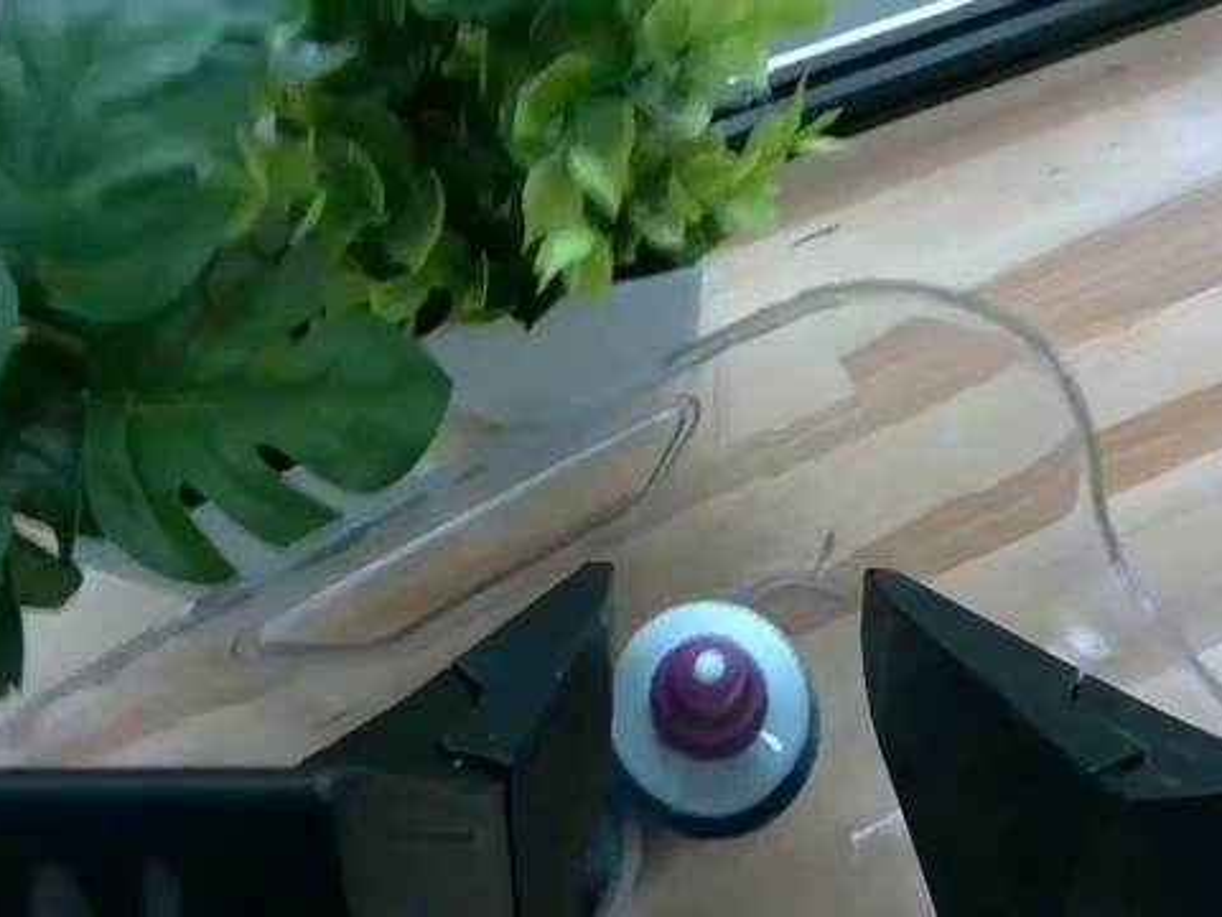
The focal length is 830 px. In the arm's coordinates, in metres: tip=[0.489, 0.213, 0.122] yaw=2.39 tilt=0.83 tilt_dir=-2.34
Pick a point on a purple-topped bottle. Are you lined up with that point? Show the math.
Purple-topped bottle: at (711, 714)
Spot straight below the gripper: (754, 611)
Offset right in the image ≈ -0.006 m
Offset up in the image ≈ -0.014 m
Image right, in the arm's axes = (cos(yaw), sin(yaw)) = (cos(2.39), sin(2.39)) = (-0.731, 0.683)
Image up, in the arm's axes = (-sin(yaw), cos(yaw)) = (-0.683, -0.731)
Move = offset right × image right + offset up × image up = -0.006 × (-0.731, 0.683) + (-0.014) × (-0.683, -0.731) = (0.014, 0.006) m
Goal = tip + move = (0.489, 0.213) + (0.014, 0.006) = (0.503, 0.219) m
Distance to move = √(0.014² + 0.006²) = 0.015 m
Lined up (within 0.02 m)? 0.015 < 0.02, so yes
